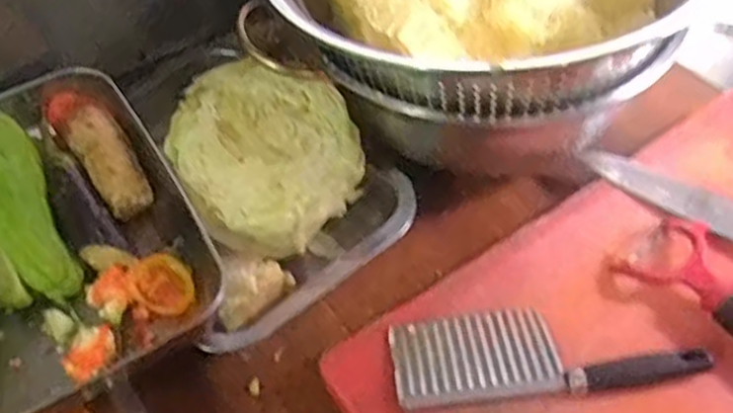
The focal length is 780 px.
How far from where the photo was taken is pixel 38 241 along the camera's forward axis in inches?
20.22

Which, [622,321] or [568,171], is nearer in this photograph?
[622,321]

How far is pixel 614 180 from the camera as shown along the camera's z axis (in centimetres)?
57.9

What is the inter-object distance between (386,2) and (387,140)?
0.097m

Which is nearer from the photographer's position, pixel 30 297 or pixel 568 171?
pixel 30 297

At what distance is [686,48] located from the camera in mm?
895

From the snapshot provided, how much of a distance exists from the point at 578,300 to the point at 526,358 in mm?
61

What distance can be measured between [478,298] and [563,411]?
9.3cm

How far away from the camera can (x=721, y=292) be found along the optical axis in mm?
500

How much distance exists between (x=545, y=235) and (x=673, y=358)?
0.391ft

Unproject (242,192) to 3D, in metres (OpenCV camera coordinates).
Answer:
(-0.080, -0.009, 0.503)

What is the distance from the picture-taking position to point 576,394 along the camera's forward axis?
0.470 meters

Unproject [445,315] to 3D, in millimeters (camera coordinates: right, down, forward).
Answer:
(52, 72, 511)

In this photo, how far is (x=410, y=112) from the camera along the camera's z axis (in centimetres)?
49.6

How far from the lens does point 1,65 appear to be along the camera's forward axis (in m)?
0.620

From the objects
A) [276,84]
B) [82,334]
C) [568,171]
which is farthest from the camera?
[568,171]

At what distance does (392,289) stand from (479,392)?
112 millimetres

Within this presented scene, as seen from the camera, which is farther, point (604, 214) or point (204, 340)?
point (604, 214)

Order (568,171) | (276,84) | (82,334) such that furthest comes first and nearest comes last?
(568,171), (276,84), (82,334)

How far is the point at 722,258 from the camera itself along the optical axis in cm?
52.4

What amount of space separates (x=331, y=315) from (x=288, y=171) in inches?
4.36

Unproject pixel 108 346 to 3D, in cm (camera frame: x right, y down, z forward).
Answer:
(-15.7, 8.5, 47.1)

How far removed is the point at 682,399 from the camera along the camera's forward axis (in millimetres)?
468
